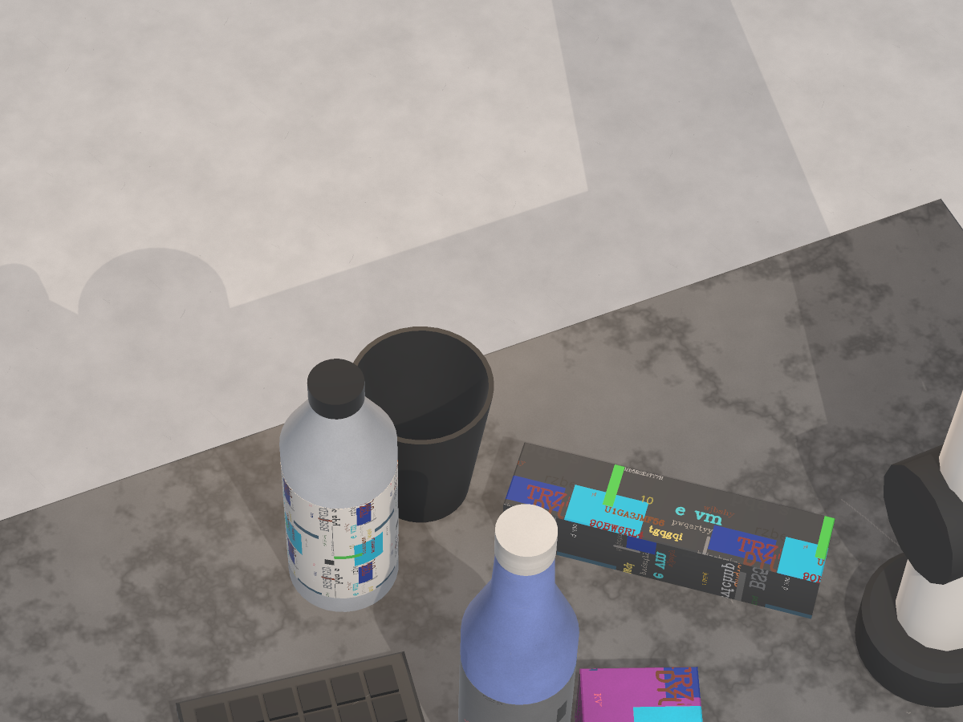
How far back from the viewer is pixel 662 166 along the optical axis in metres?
2.462

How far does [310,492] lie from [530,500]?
15.1 cm

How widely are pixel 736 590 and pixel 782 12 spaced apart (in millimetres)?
1255

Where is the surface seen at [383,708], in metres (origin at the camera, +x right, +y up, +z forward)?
(-0.054, -0.191, 1.390)

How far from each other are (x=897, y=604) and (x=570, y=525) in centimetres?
18.9

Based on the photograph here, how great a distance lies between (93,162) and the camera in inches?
96.47

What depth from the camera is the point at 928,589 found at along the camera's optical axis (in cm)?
136.0

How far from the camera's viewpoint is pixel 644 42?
2562 mm

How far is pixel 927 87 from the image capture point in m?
2.532

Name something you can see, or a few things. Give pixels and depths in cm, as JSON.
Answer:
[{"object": "cup", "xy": [430, 405], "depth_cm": 148.9}]

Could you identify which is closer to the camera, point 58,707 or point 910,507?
point 910,507

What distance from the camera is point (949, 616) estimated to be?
137.0 centimetres

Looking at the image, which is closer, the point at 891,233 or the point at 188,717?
the point at 188,717

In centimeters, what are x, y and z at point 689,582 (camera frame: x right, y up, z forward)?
(12.0, -12.8, 145.4)

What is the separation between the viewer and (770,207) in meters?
2.434

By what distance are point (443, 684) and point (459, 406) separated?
0.166 meters

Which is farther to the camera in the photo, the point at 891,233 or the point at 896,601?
the point at 891,233

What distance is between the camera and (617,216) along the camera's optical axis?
2.423 meters
